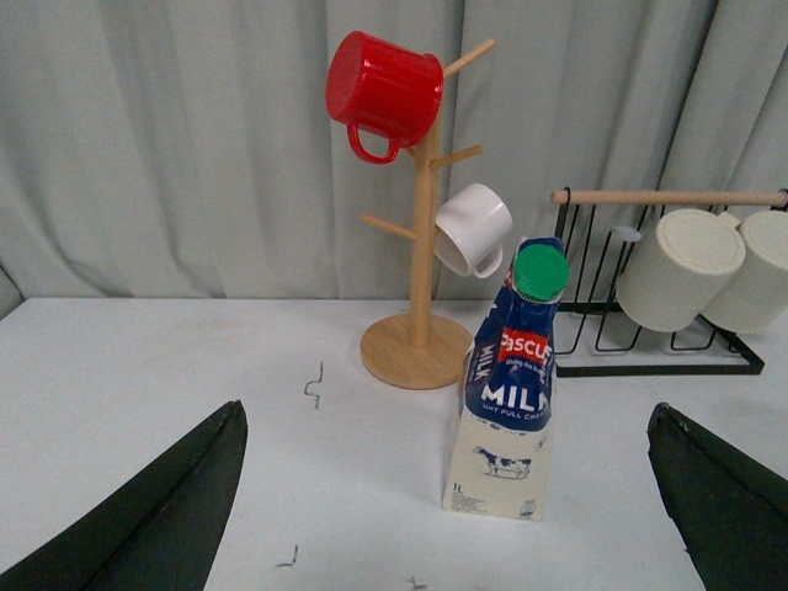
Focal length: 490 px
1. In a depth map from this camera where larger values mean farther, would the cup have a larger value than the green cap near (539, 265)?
yes
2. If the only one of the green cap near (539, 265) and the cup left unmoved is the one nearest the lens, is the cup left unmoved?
no
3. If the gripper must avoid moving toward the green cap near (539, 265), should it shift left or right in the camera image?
left
